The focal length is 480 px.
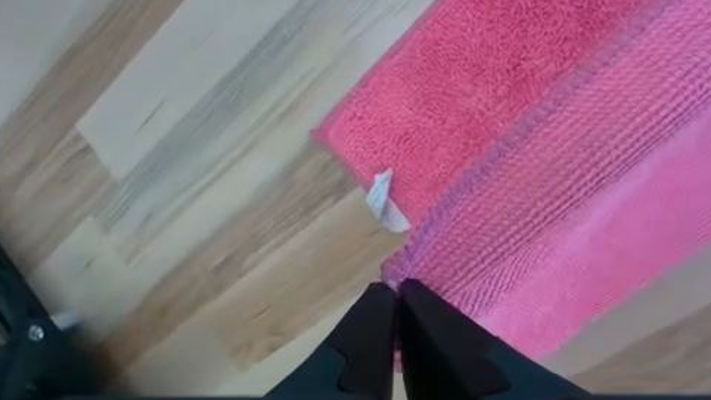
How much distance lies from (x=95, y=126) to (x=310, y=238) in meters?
0.15

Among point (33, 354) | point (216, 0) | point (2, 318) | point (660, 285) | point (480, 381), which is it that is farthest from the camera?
point (2, 318)

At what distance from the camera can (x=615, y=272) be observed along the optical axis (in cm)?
19.9

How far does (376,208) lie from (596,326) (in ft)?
0.37

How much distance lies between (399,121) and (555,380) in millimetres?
175

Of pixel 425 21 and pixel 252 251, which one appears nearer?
pixel 425 21

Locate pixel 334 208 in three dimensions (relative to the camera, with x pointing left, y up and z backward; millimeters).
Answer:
(11, -5, -241)

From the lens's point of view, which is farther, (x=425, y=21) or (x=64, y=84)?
(x=64, y=84)

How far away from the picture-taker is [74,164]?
0.28 meters

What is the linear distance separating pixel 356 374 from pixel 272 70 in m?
0.20

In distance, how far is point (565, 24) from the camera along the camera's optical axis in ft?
0.66

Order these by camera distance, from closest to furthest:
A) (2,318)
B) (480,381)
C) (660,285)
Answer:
1. (480,381)
2. (660,285)
3. (2,318)

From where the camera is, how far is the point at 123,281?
0.944ft

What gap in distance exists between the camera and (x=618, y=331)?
21.1cm

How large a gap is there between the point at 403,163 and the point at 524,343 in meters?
0.10

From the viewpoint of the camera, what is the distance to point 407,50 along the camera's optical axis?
220 millimetres

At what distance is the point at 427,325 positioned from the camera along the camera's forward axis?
0.08 metres

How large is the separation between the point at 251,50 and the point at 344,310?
141 mm

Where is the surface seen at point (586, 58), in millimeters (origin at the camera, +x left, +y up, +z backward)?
(-95, 58, -200)

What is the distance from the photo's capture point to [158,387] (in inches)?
11.51

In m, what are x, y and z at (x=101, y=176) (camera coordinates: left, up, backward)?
(0.151, 0.014, -0.281)

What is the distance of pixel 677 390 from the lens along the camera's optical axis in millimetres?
207

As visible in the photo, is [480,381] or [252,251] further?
[252,251]
